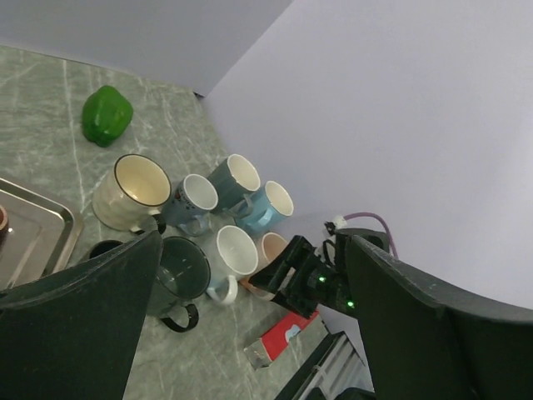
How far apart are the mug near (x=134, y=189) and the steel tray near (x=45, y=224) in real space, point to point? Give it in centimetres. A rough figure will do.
I'd say 12 centimetres.
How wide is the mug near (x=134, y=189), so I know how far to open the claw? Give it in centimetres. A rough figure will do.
The mug near (x=134, y=189): about 10 centimetres.
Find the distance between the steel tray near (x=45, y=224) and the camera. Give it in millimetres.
I'd estimate 422 millimetres.
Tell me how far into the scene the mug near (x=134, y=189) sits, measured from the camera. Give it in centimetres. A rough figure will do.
The mug near (x=134, y=189) sits about 46 centimetres away.
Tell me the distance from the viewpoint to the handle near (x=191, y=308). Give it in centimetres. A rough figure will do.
Depth: 42 centimetres.
